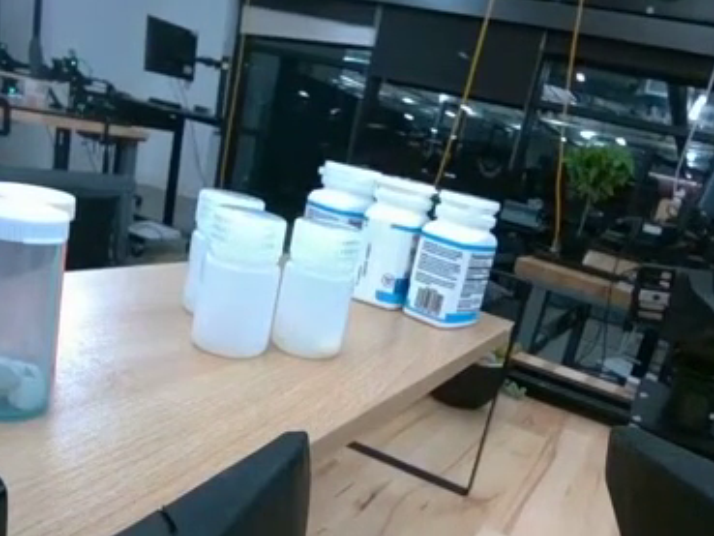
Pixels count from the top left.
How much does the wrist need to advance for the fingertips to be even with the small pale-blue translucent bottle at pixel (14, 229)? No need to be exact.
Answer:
About 7cm
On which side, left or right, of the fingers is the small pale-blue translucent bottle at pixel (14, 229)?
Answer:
Left
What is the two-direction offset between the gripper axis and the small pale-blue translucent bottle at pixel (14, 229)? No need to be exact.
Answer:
11cm left, 3cm up
